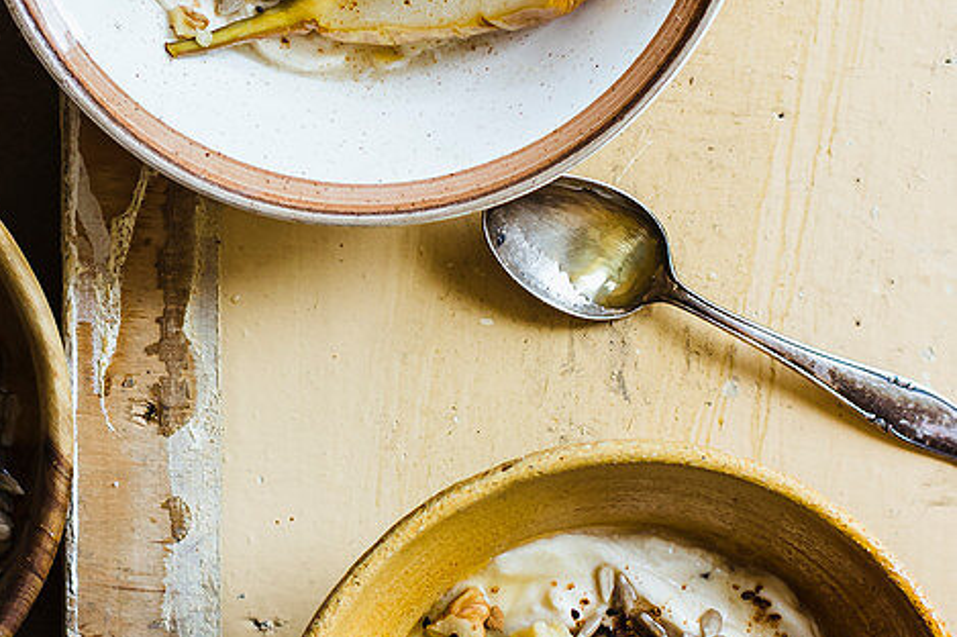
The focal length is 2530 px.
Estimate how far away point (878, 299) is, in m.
0.547
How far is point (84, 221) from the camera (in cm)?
55.0
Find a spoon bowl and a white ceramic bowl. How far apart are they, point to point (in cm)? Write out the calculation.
Spoon bowl: pixel (582, 250), depth ≈ 54.2 cm
White ceramic bowl: pixel (419, 99), depth ≈ 52.5 cm
Offset in the image plane ≈ 4.8 cm
Depth offset = 54.2 - 52.5 = 1.7 cm
Straight-line distance = √(offset in the image plane² + depth offset²) = √(4.8² + 1.7²) = 5.1 cm
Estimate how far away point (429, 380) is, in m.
0.548
